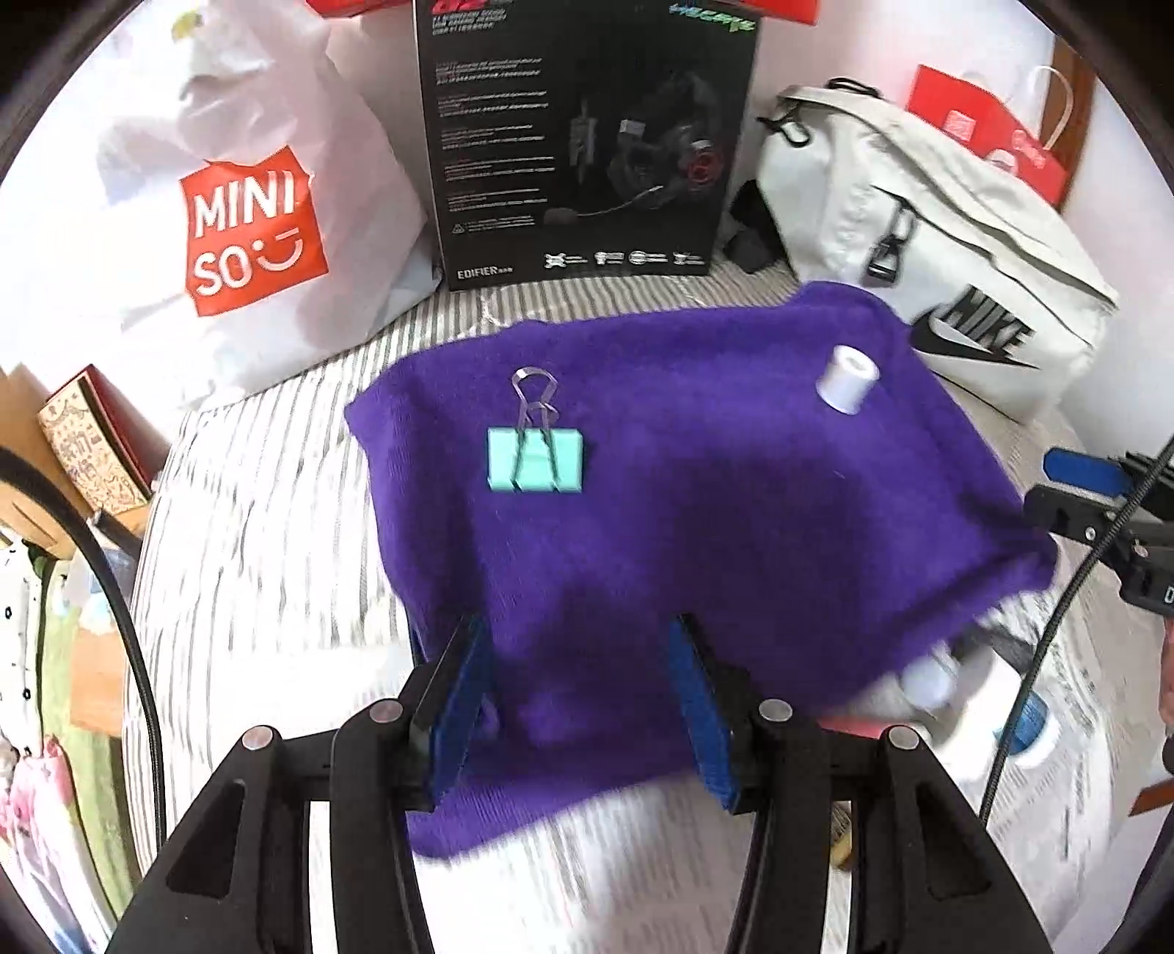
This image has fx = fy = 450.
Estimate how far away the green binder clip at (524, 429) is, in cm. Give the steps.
True size ≈ 3.8 cm
Opposite edges: (489, 429), (573, 429)
Apparent size = 573 − 489 = 84 px
Distance from the camera = focal length × true size / apparent size = 450 × 3.8 / 84 = 20.4 cm
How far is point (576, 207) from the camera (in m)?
0.258
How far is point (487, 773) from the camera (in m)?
0.145
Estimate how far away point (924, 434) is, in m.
0.236
